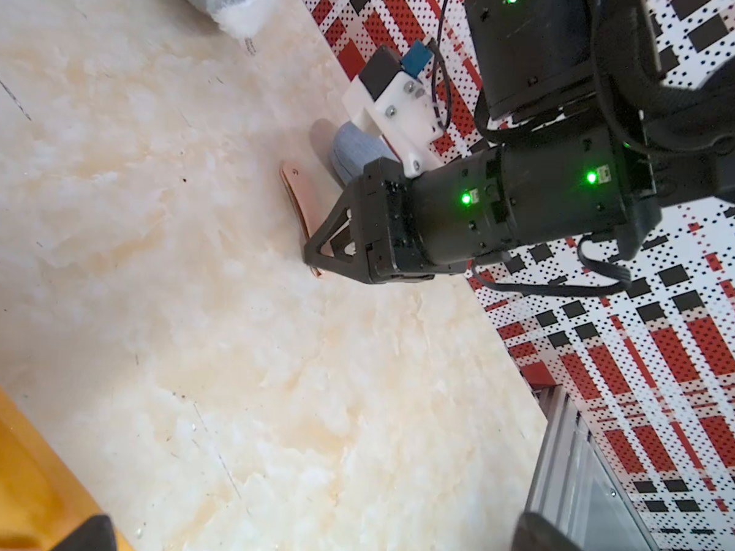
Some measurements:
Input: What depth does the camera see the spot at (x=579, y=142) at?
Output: The spot at (x=579, y=142) sits about 216 millimeters away.
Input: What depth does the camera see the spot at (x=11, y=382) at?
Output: The spot at (x=11, y=382) sits about 162 millimeters away.
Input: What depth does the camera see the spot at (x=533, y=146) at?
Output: The spot at (x=533, y=146) sits about 228 millimeters away.
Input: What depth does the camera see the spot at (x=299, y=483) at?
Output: The spot at (x=299, y=483) sits about 249 millimeters away.
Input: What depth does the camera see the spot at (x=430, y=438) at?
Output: The spot at (x=430, y=438) sits about 357 millimeters away.
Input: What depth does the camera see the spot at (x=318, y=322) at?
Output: The spot at (x=318, y=322) sits about 311 millimeters away.
